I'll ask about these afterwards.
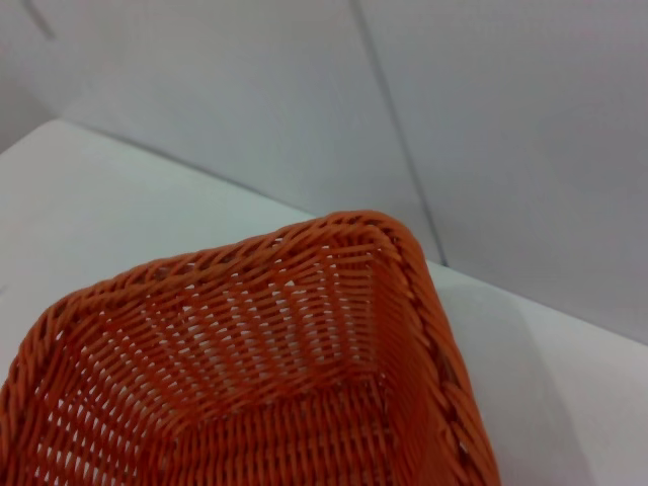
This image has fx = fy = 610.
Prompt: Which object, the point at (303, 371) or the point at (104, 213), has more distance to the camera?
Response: The point at (104, 213).

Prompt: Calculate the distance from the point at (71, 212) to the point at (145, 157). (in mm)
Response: 85 mm.

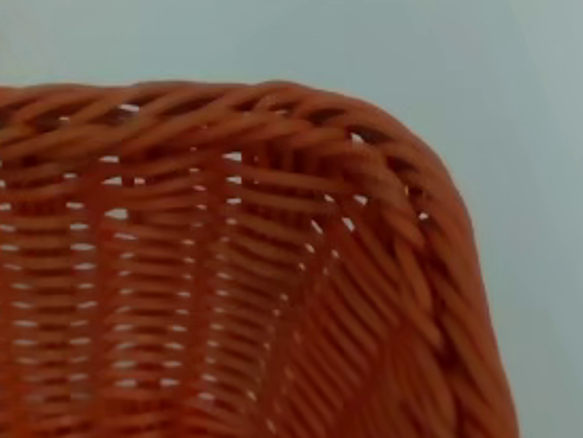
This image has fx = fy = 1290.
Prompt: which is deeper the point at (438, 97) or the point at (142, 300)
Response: The point at (438, 97).

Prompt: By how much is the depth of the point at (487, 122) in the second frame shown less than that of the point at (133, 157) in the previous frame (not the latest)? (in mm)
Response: 173 mm.

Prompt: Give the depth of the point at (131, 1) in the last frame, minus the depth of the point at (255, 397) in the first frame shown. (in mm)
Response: 83 mm.

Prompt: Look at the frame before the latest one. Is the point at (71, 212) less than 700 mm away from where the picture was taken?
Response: Yes.

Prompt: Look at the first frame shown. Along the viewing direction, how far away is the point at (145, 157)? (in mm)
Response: 599 mm.

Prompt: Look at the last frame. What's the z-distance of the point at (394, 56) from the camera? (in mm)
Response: 445 mm.

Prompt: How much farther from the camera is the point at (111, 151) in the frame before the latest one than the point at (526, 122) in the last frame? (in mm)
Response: 196 mm.

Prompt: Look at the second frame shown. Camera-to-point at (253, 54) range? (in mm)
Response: 434 mm.

